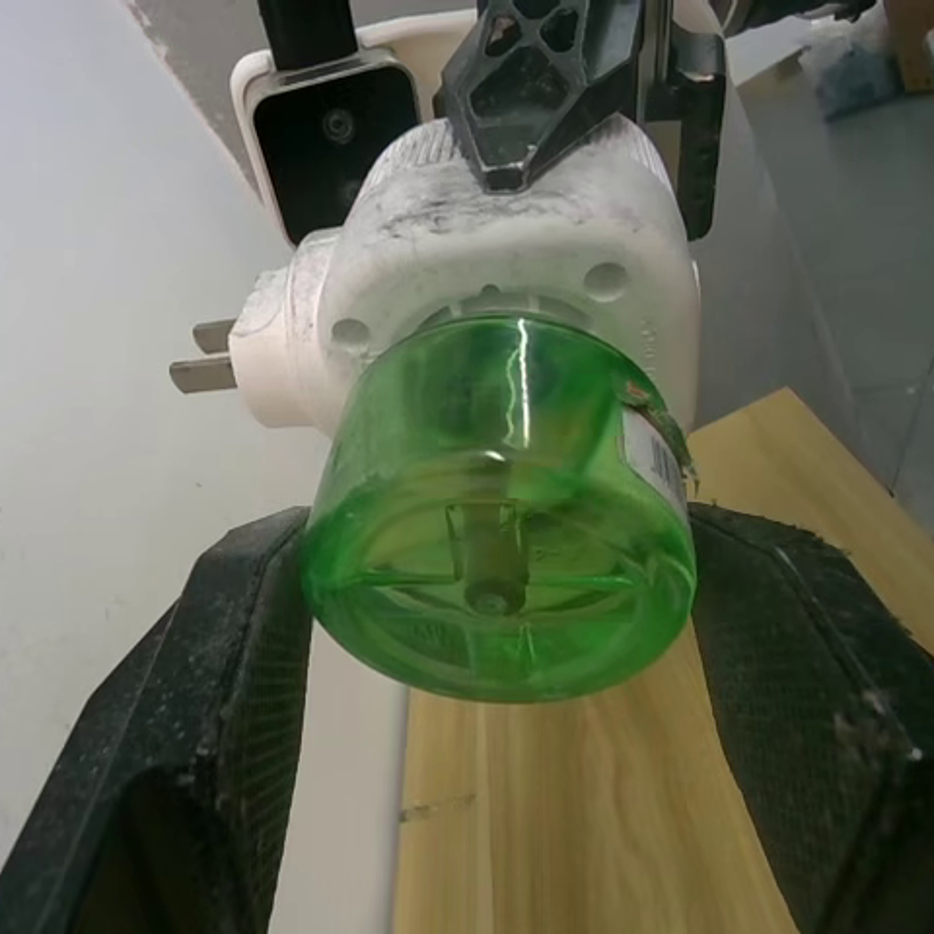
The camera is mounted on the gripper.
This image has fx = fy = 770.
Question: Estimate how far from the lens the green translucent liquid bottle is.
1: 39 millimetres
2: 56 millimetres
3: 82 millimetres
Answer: 3

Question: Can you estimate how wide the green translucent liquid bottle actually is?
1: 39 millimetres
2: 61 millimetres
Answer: 1

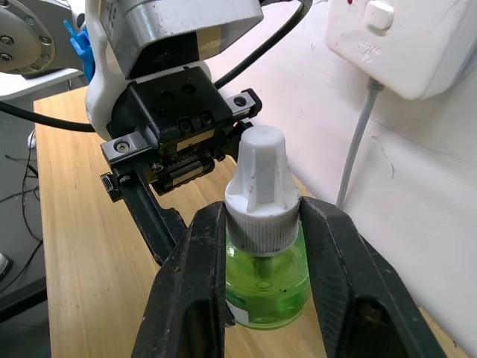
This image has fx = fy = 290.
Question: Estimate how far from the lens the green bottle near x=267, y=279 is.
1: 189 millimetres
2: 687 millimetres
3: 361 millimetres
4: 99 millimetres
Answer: 4

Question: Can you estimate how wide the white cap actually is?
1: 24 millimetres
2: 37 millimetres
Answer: 1

